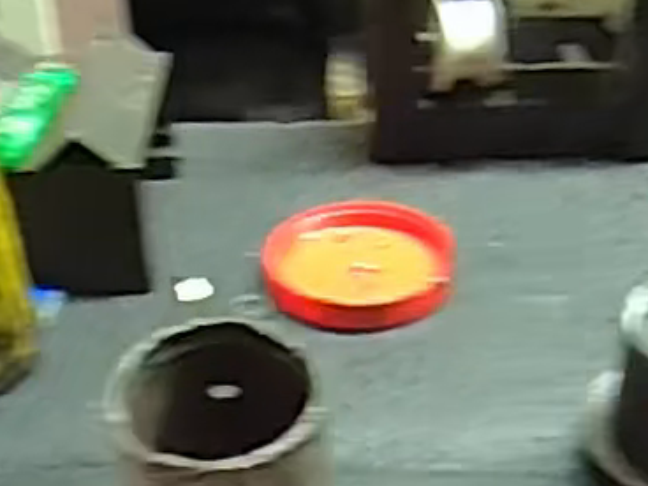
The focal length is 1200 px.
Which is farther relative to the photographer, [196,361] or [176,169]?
[176,169]

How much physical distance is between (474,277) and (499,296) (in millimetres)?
18

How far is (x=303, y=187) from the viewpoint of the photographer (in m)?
0.668

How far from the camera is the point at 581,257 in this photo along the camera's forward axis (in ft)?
1.972

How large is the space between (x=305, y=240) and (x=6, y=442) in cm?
17.7

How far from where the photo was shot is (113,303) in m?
0.580

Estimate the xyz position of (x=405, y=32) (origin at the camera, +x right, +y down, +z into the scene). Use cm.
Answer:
(4.3, -11.1, 63.6)

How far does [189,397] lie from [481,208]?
0.275m

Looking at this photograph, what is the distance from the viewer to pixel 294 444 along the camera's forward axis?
0.351m

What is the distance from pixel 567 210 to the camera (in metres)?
0.641

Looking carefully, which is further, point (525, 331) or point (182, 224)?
point (182, 224)

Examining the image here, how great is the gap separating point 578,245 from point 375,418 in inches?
6.36

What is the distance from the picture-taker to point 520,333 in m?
0.555

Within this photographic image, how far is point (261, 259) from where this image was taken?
0.592 meters

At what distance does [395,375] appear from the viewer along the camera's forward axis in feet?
1.755

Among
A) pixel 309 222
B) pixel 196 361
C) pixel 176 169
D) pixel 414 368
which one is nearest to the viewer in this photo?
pixel 196 361

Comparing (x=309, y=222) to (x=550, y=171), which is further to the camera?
(x=550, y=171)

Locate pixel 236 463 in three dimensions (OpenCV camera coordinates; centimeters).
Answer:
(-2.5, 6.4, 34.6)

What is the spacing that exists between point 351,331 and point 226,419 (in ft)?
0.504

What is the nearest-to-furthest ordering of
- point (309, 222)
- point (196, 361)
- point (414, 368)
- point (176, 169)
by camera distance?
point (196, 361) → point (414, 368) → point (309, 222) → point (176, 169)

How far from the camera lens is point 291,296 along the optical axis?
0.570m

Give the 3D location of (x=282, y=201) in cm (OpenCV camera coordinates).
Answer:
(-2.3, -2.3, 65.6)

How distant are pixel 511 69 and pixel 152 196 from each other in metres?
0.206
